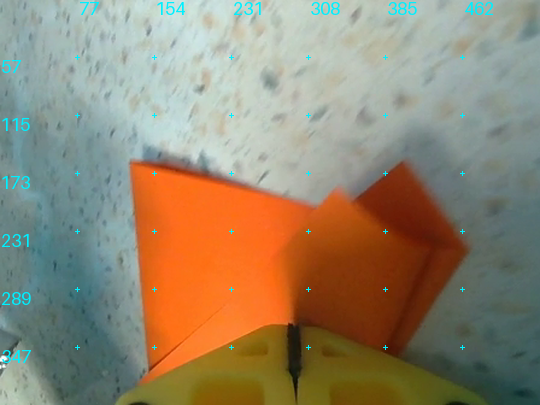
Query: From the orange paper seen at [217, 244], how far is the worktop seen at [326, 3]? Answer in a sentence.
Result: The orange paper seen at [217, 244] and the worktop seen at [326, 3] are 0.054 m apart.
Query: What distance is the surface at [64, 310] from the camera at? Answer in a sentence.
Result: The surface at [64, 310] appears at a camera distance of 0.175 m.
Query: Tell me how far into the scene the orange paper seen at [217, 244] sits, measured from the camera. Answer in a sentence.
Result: Relative to the camera, the orange paper seen at [217, 244] sits at a depth of 0.102 m.
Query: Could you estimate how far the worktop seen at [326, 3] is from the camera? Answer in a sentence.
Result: From the look of it, the worktop seen at [326, 3] is 0.075 m from the camera.
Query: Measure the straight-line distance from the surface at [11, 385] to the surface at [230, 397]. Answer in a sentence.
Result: Measured in 3D, the distance from the surface at [11, 385] to the surface at [230, 397] is 0.213 m.
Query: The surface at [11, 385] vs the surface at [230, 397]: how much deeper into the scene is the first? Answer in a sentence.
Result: The extra depth of the surface at [11, 385] over the surface at [230, 397] is 0.166 m.
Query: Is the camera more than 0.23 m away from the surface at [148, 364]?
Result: No.
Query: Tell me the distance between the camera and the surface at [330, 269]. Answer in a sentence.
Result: The photo places the surface at [330, 269] at a depth of 0.083 m.
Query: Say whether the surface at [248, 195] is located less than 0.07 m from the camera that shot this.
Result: No.
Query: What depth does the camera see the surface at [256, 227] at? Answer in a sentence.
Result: Looking through the camera, the surface at [256, 227] is about 0.094 m away.
